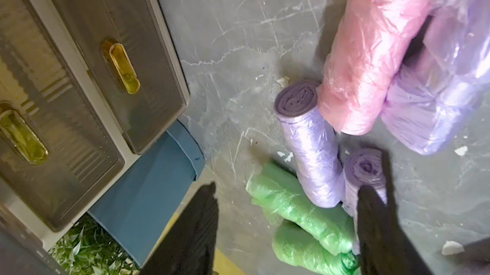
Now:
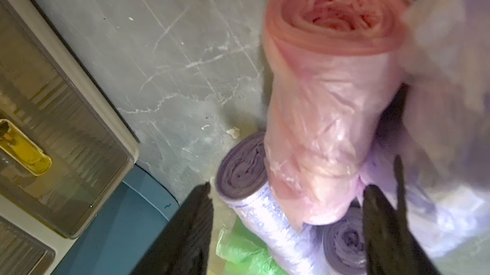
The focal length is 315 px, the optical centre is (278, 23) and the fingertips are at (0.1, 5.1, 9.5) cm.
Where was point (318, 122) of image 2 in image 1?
[373, 39]
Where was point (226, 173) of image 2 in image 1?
[281, 102]
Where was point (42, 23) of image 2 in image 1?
out of view
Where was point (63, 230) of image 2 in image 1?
[133, 144]
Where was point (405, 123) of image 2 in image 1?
[425, 42]
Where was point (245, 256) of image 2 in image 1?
[270, 193]
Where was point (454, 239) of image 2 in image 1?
[444, 128]
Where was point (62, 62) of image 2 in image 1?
[156, 13]
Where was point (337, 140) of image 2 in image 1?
[382, 52]
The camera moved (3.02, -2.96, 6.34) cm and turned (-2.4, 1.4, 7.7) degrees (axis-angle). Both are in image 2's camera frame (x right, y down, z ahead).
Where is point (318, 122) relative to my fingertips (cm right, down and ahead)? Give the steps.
Same point in image 1: (373, 39)
Lens distortion: small
Without the rotation = (373, 39) rotated by (2.4, -1.4, -7.7) degrees = (365, 14)
Shift in y = 14 - 122 = -108 px
Pixels from centre = 14 - 23 = -9 px
Depth = (focal length * move down - pixels from centre * move ahead) / shift = (315 * (-2.96) - (-9) * 6.34) / (-108) = (-932.4 - (-57.06)) / (-108) = -875.34 / (-108) = 8.1 cm
Right of the camera = (x - centre x) * depth / focal length = (318 - 278) * 8.1 / 315 = 1.0 cm
Down from the camera = (y - centre y) * depth / focal length = (122 - 23) * 8.1 / 315 = 2.5 cm
From the fingertips = (right, down, depth) - fingertips = (1.0, 2.5, 8.1) - (0.1, 5.1, 9.5) = (0.9, -2.6, -1.4) cm
Between the fingers? no
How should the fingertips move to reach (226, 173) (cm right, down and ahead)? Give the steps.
Same point in image 1: (281, 102)
Lens distortion: small
Without the rotation = (281, 102) rotated by (2.4, -1.4, -7.7) degrees = (283, 88)
Shift in y = 88 - 173 = -85 px
Pixels from centre = 88 - 23 = 65 px
Depth = (focal length * move down - pixels from centre * move ahead) / shift = (315 * (-2.96) - 65 * 6.34) / (-85) = (-932.4 - 412.1) / (-85) = -1344.5 / (-85) = 15.8 cm
Right of the camera ≈ -2.7 cm
Down from the camera ≈ 7.0 cm
From the fingertips = (right, down, depth) - fingertips = (-2.7, 7.0, 15.8) - (0.1, 5.1, 9.5) = (-2.8, 1.9, 6.3) cm
Between the fingers? no
